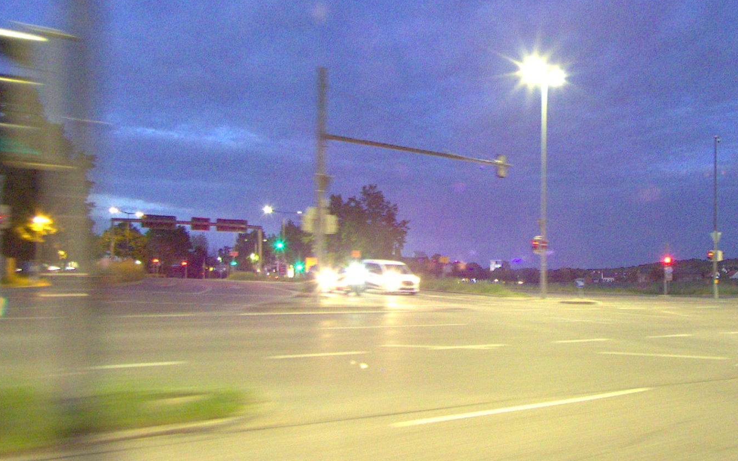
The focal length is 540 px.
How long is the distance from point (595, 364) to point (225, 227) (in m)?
70.6

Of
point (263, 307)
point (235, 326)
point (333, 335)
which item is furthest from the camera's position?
point (263, 307)

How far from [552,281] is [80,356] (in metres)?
44.6

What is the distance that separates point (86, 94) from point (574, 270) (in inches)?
918

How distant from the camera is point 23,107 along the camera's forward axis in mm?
5030

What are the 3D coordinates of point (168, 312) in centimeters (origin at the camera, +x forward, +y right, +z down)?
(1551, -543, 219)

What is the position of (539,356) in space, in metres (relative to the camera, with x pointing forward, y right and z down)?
(8.93, 2.93, 2.06)

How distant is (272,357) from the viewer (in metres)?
8.47

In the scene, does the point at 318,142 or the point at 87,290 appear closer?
the point at 87,290

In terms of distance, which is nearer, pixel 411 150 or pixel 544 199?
pixel 411 150

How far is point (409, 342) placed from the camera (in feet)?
34.4

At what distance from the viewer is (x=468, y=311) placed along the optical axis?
1781cm

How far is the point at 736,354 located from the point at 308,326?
8928 millimetres

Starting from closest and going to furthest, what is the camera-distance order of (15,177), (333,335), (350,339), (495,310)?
(350,339), (333,335), (495,310), (15,177)

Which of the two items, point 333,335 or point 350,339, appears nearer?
point 350,339

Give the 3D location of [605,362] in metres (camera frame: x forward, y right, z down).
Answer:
(8.36, 3.86, 2.06)

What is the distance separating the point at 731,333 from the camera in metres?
12.8

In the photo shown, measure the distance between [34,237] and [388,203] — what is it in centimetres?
3704

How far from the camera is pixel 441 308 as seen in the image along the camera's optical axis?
18398 mm

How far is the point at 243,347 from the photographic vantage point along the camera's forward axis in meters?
9.64

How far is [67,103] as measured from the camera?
520cm

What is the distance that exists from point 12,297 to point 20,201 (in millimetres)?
21351

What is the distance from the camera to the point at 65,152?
5169 mm
